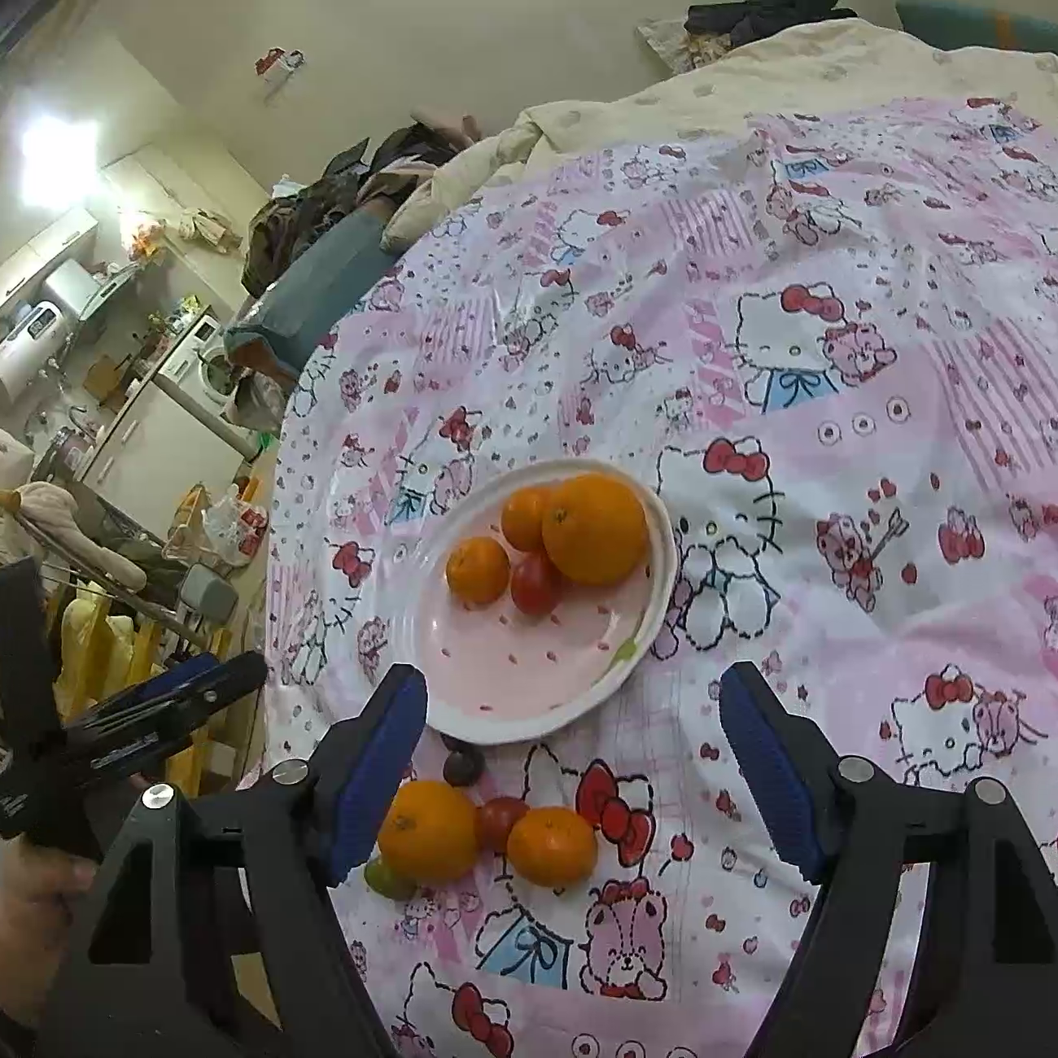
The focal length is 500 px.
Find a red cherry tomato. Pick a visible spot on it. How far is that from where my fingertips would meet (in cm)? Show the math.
Where the fingertips would meet: at (577, 681), depth ≈ 12.9 cm
Red cherry tomato: at (535, 582), depth ≈ 30.2 cm
Forward = object depth - fingertip depth = 30.2 - 12.9 = 17.3 cm
Right of the fingertips ≈ -2.4 cm
Down from the fingertips ≈ -1.3 cm
Total distance = √(forward² + right² + down²) = √(17.3² + (-2.4)² + (-1.3)²) = 17.5 cm
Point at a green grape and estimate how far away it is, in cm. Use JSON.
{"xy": [388, 879], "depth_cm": 23.4}
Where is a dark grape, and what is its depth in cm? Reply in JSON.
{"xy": [462, 765], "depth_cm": 27.2}
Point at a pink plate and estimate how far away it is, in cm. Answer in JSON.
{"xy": [511, 684], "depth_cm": 29.6}
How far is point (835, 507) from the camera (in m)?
0.24
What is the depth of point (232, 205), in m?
2.06
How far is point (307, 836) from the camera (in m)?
0.06
